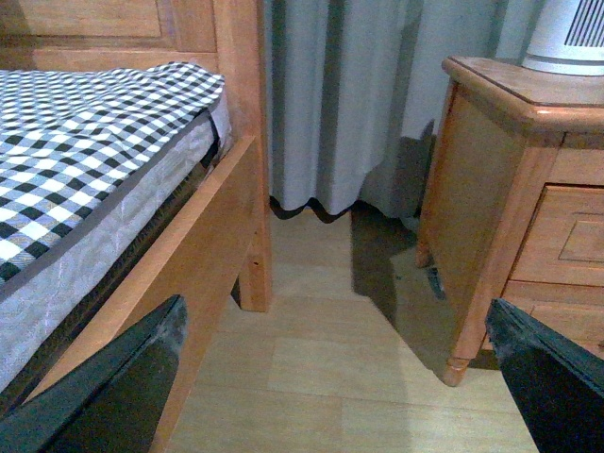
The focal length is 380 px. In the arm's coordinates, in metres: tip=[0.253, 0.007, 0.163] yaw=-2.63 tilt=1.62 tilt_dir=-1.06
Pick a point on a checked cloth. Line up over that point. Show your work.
Checked cloth: pixel (78, 131)
Spot straight below the gripper: below the picture
Offset right in the picture ≈ -0.190 m
Offset up in the picture ≈ 0.227 m
Picture right, in the arm's axes = (cos(yaw), sin(yaw)) = (cos(-2.63), sin(-2.63)) = (-0.872, -0.490)
Picture up, in the arm's axes = (-sin(yaw), cos(yaw)) = (0.490, -0.872)
Move = offset right × picture right + offset up × picture up = -0.190 × (-0.872, -0.490) + 0.227 × (0.490, -0.872) = (0.277, -0.105) m
Target = tip + move = (0.253, 0.007) + (0.277, -0.105) = (0.530, -0.098) m
Distance to move = √(0.277² + (-0.105)²) = 0.296 m
Lined up before moving (within 0.02 m)? 0.296 ≥ 0.02, so no
